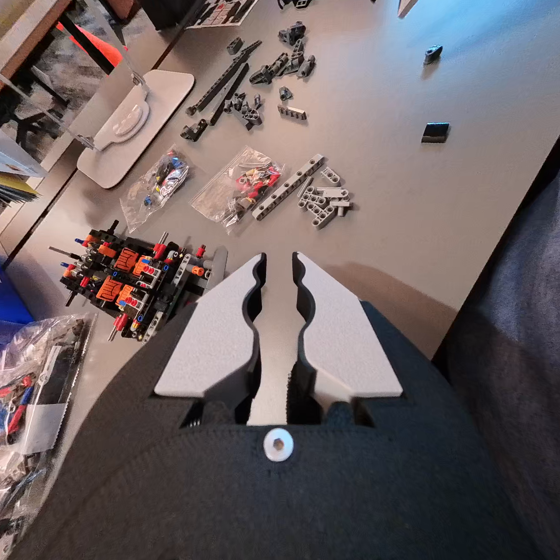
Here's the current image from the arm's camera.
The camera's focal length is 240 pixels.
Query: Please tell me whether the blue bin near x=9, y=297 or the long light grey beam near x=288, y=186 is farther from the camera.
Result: The blue bin.
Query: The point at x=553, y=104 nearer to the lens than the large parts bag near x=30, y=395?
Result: Yes.
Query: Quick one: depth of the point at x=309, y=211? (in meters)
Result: 0.218 meters.
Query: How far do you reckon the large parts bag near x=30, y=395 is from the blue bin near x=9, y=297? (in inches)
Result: 7.2 inches.
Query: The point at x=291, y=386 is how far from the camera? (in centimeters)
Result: 17.5 centimeters.
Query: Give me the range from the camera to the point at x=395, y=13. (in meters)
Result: 0.257 meters.
